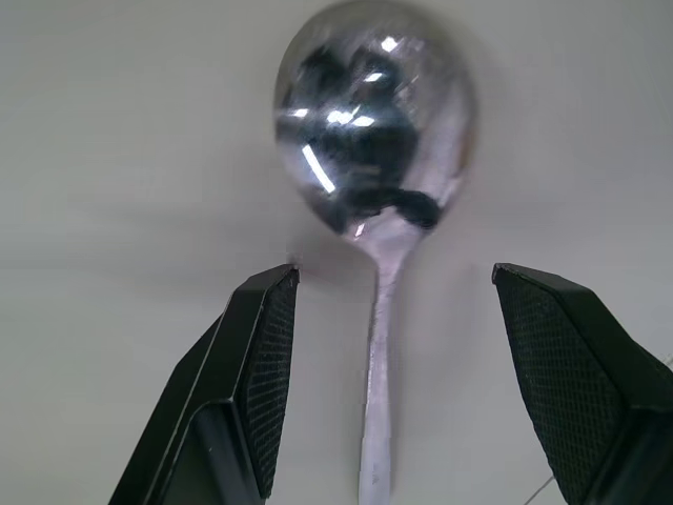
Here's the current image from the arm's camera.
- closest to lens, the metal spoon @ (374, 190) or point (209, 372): point (209, 372)
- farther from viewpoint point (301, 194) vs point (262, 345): point (301, 194)
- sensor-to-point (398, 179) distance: 8.7 cm
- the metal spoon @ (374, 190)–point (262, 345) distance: 4.0 cm
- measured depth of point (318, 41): 8.1 cm
